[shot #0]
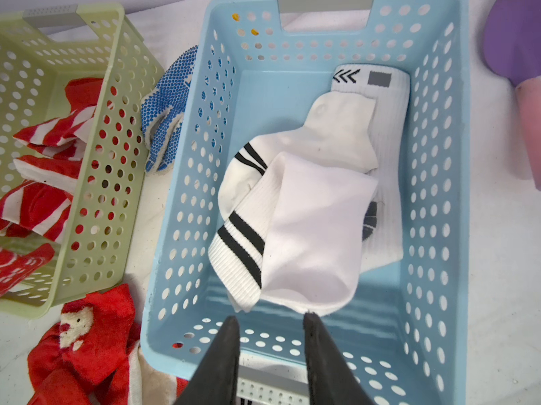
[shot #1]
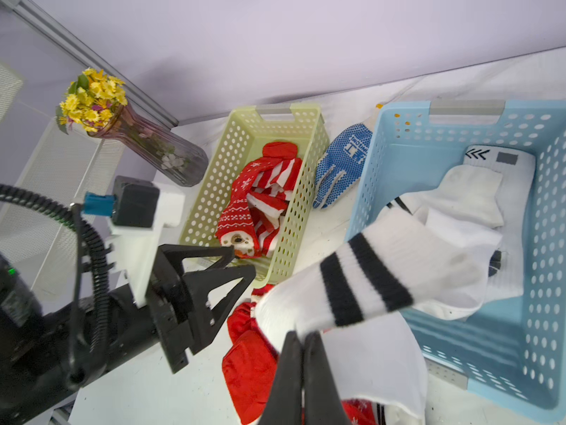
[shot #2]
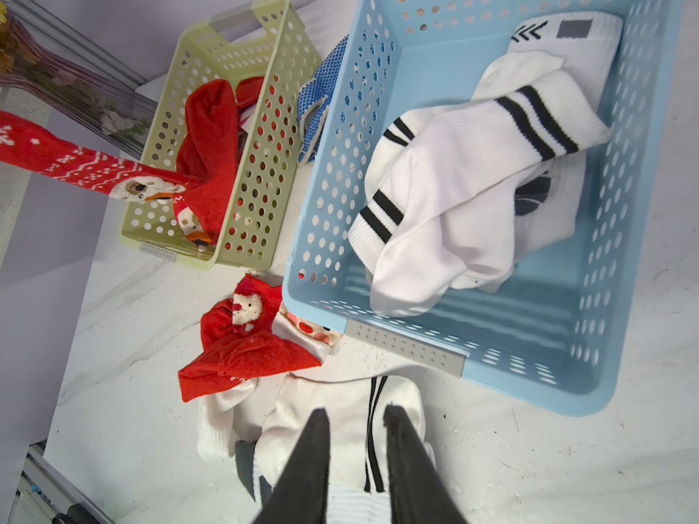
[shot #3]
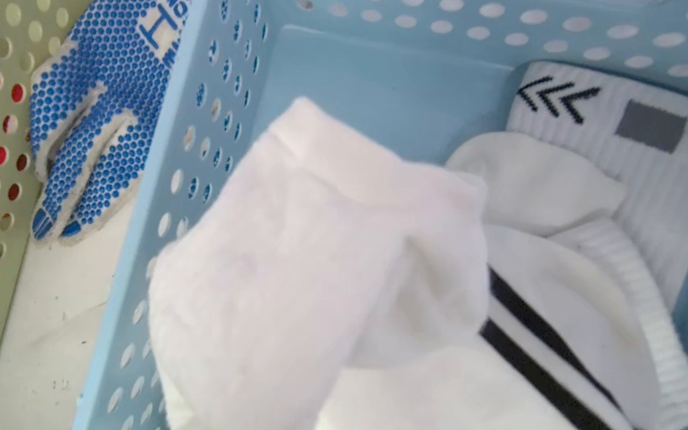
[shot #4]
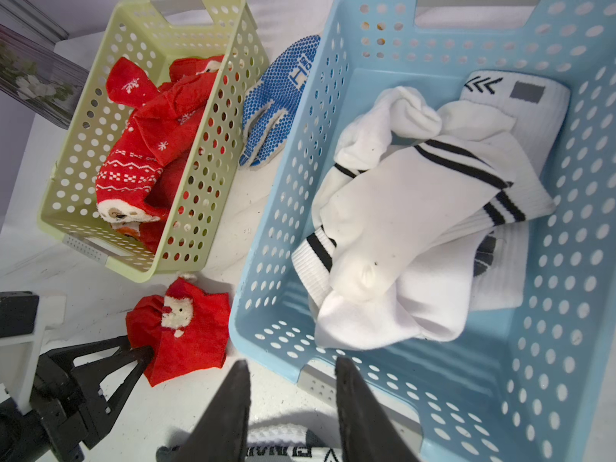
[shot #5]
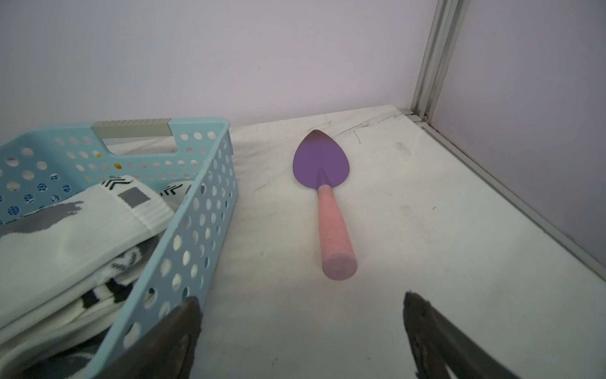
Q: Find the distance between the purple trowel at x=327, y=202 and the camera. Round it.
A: 20 centimetres
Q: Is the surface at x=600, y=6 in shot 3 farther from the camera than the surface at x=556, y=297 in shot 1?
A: no
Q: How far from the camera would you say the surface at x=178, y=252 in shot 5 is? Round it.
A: 12 centimetres
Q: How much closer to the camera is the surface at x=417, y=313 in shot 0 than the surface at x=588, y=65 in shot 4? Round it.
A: 3 centimetres
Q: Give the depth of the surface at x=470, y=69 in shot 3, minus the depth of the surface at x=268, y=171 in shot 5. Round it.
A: -6 centimetres
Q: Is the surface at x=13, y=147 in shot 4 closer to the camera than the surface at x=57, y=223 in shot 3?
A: no
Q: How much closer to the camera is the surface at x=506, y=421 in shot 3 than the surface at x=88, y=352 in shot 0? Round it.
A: 9 centimetres
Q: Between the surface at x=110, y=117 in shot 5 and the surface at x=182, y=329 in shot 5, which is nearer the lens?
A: the surface at x=182, y=329 in shot 5
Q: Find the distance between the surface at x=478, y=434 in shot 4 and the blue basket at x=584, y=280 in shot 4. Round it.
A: 11 centimetres
